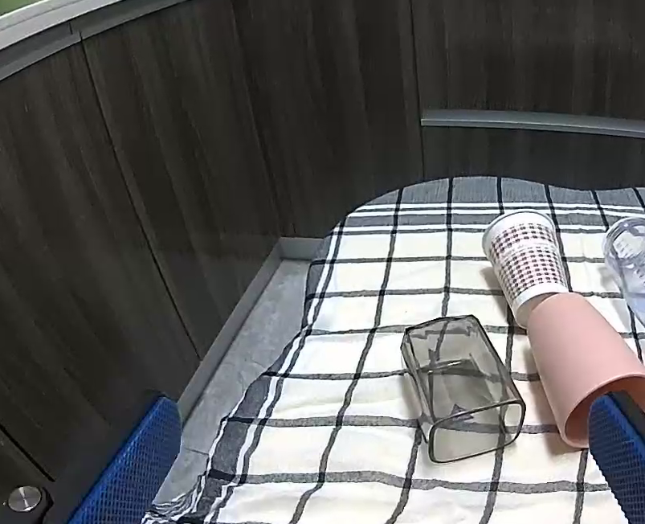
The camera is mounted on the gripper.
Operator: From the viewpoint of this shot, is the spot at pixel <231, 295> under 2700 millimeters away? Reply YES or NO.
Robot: YES.
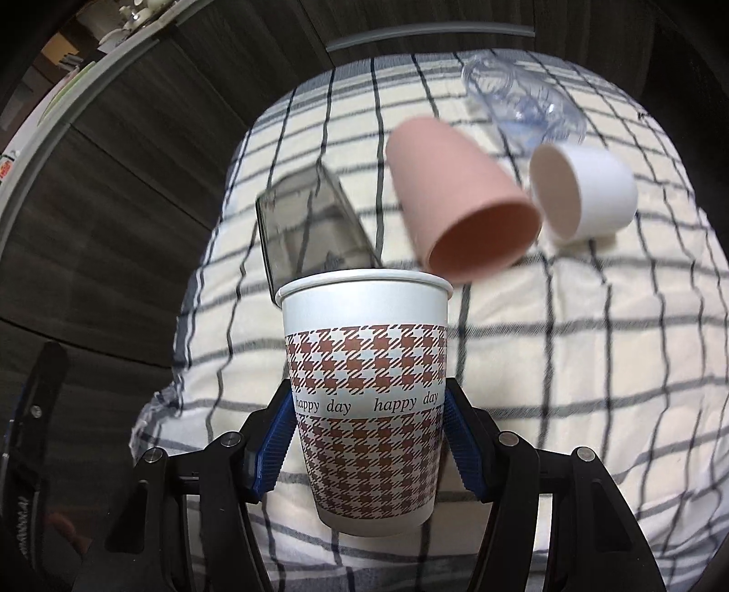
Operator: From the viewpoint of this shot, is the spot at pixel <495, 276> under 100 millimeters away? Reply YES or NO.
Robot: NO.
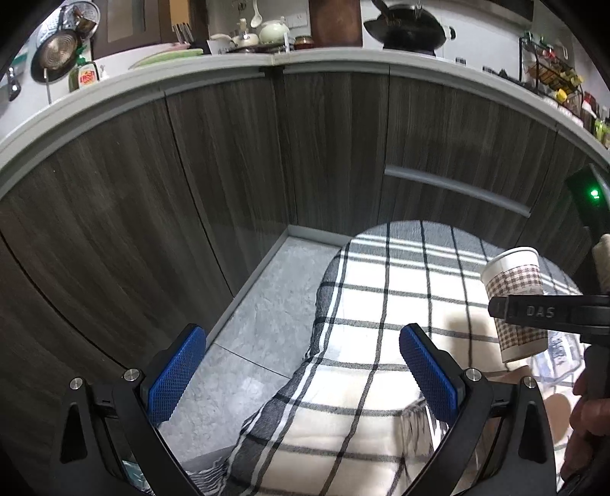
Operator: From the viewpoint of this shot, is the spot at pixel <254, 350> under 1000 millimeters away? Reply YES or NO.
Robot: YES.
